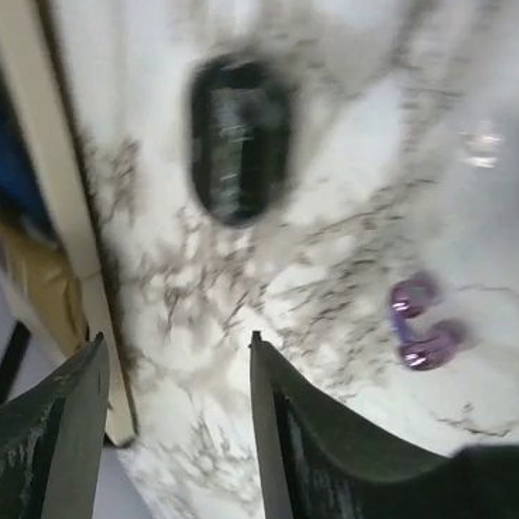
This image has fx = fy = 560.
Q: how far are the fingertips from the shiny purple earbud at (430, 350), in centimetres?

8.6

